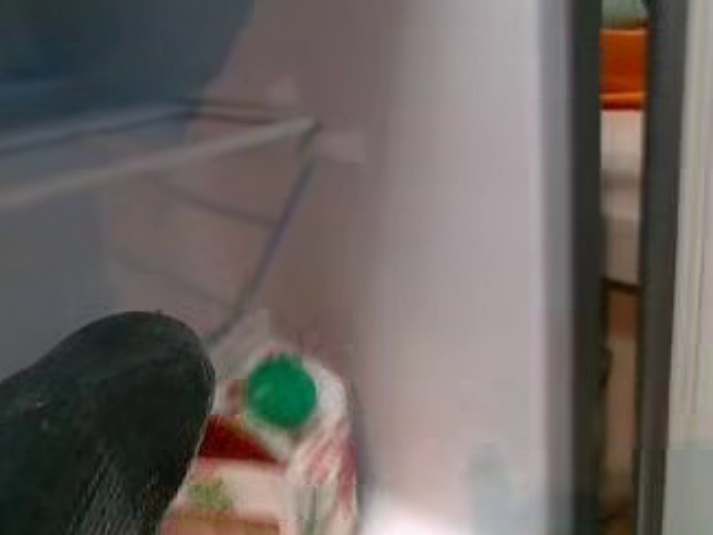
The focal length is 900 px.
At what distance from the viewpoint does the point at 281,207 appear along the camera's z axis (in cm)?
37.8

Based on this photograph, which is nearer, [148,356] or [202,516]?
[148,356]

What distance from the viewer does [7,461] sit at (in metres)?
0.067

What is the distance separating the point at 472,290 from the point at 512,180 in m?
0.047

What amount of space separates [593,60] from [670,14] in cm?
3.2

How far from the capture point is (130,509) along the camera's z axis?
8.0 cm

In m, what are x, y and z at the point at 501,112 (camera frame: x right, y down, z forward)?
(0.047, -0.051, 0.291)

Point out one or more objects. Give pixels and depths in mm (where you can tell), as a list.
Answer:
- green cap (281, 391): 357 mm
- wire shelf (18, 167)

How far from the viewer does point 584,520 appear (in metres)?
0.332

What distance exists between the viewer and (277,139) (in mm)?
371

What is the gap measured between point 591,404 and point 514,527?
67 mm

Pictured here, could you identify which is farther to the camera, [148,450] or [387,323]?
[387,323]

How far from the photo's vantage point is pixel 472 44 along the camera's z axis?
29.1 cm

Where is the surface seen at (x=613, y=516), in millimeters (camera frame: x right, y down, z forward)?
(96, 93, 329)

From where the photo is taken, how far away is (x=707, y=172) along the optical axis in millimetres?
247

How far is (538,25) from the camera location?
27.2cm

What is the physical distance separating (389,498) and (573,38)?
0.215 m

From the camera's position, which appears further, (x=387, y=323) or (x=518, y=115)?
(x=387, y=323)
